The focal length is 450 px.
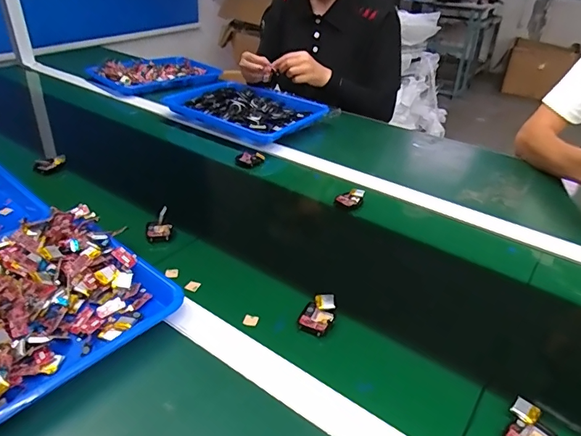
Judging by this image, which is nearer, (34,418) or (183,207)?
(34,418)

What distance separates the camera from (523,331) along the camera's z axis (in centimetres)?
101.0

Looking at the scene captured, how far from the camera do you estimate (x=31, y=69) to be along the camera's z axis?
4.087ft

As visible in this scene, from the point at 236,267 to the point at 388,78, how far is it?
70.8 centimetres

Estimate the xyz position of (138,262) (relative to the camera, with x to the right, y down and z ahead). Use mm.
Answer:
(-182, 53, 534)

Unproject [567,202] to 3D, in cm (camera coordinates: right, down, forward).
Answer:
(50.3, -2.7, 81.3)

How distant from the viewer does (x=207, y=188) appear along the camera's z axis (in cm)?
204.1

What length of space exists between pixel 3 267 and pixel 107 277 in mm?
123

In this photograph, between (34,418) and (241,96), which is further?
(241,96)

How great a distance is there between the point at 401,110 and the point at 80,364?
1.408 meters

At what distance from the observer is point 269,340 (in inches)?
20.02

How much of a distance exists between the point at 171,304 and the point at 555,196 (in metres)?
0.718

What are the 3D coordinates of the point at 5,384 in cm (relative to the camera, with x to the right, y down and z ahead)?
(-25.1, 14.6, 39.4)

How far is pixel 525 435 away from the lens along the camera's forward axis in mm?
401

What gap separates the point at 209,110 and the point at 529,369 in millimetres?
921

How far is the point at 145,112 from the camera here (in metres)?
1.087

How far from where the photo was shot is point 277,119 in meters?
0.967

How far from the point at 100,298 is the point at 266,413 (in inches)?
9.15

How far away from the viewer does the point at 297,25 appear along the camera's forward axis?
44.12 inches

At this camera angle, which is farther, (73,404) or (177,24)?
(177,24)

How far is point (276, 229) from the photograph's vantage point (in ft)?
4.273

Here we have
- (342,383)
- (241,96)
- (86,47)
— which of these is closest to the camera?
(342,383)

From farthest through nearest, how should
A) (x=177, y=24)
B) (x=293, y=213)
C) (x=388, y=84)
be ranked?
1. (x=177, y=24)
2. (x=293, y=213)
3. (x=388, y=84)
